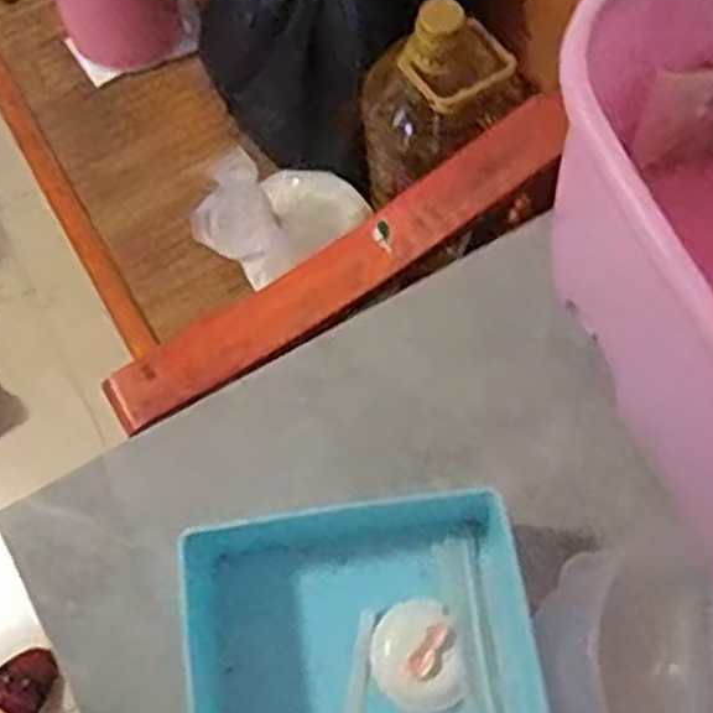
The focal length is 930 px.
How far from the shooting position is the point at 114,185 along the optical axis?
1.16 meters

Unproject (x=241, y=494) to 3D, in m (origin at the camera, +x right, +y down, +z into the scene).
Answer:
(-0.094, 0.114, 0.763)

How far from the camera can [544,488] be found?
74.6cm

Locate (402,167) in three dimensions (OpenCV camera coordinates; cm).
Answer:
(4.8, -19.1, 95.1)

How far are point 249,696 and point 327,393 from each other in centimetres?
25.1

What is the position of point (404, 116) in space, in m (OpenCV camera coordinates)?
(0.047, -0.234, 0.917)

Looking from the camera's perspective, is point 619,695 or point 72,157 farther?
point 72,157

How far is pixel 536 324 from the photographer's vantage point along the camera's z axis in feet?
2.54

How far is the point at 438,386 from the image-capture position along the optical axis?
0.78 m

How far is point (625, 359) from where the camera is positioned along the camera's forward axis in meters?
0.74

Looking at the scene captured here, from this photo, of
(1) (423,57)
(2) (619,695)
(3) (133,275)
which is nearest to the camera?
(2) (619,695)

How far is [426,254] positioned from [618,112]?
0.22 meters

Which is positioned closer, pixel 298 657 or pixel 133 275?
pixel 298 657

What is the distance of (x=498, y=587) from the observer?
27.68 inches

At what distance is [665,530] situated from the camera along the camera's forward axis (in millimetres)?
701

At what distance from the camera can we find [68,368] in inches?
56.23

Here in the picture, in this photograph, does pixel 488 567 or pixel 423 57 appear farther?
pixel 423 57

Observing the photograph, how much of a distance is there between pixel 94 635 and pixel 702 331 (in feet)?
1.64

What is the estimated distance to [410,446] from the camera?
778 millimetres

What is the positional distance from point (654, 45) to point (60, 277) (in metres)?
1.04

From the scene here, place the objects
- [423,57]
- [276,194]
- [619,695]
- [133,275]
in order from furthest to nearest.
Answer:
[133,275]
[276,194]
[423,57]
[619,695]

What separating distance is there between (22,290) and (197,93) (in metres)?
0.47

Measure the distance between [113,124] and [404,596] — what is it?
29.45 inches
